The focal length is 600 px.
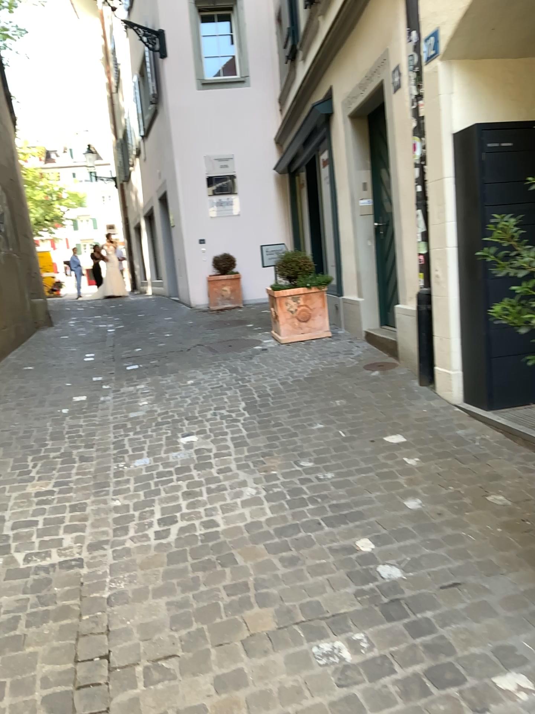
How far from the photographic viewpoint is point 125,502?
2.98 metres

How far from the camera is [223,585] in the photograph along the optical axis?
2236mm

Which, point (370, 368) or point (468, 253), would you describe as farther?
point (370, 368)

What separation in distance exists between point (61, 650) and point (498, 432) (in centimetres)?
249

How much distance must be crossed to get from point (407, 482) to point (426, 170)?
7.06 feet

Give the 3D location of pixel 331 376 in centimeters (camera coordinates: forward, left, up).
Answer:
(475, -50, -17)

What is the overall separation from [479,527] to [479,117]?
8.20ft

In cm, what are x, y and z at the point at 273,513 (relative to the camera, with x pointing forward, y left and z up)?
(274, -2, -73)

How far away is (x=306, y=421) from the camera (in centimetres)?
389

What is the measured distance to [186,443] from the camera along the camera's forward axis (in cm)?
372

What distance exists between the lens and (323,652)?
6.08 ft

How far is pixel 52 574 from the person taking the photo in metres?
2.40

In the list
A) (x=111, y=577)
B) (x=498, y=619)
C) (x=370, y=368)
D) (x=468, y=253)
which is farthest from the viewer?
(x=370, y=368)

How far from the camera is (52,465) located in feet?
11.5

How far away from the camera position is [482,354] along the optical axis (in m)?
3.76

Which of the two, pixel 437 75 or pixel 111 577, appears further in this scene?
pixel 437 75

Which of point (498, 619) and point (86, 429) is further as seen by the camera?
point (86, 429)

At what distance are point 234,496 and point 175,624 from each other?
3.05ft

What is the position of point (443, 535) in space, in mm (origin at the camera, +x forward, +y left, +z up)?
(2426, -711, -735)

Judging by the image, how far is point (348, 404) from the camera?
13.5 ft

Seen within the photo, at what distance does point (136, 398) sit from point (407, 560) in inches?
118

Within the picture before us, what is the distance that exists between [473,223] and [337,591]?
242 cm

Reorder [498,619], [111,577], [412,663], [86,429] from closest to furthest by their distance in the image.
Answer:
[412,663]
[498,619]
[111,577]
[86,429]
